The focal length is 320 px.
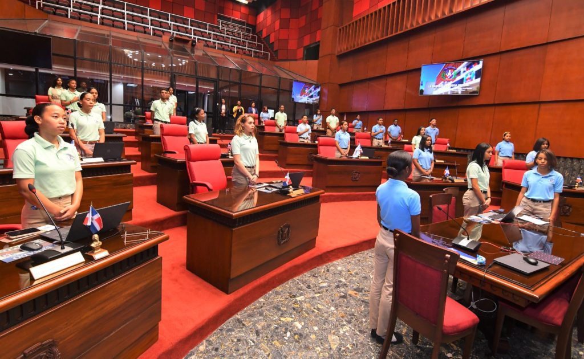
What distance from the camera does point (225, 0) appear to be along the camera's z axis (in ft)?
57.8

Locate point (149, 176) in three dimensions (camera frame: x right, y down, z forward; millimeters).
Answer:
(-2155, -39, 4836)

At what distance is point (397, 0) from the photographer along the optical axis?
33.1 ft

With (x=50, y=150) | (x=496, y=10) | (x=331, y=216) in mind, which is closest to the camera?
(x=50, y=150)

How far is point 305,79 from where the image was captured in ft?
45.8

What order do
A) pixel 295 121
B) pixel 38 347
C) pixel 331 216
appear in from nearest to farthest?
pixel 38 347, pixel 331 216, pixel 295 121

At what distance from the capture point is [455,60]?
28.0 feet

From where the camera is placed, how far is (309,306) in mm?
2561

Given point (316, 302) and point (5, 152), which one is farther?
point (5, 152)

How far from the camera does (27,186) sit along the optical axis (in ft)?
5.72

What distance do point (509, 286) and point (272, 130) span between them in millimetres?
7616

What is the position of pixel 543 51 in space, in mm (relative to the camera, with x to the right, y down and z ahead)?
(5277, -2684, 6719)

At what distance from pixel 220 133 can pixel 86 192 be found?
7351mm

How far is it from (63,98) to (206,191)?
4827mm

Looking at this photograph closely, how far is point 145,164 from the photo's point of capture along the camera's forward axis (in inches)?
204

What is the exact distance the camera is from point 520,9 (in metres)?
7.06

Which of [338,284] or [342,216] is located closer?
[338,284]

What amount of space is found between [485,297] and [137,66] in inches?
403

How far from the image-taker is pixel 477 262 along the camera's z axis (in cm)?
181

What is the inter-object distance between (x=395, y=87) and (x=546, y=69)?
4.35 meters

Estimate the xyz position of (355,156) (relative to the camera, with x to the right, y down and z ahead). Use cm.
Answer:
(117, -42, 589)

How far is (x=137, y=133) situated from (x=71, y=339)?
7652mm

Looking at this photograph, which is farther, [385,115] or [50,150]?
[385,115]
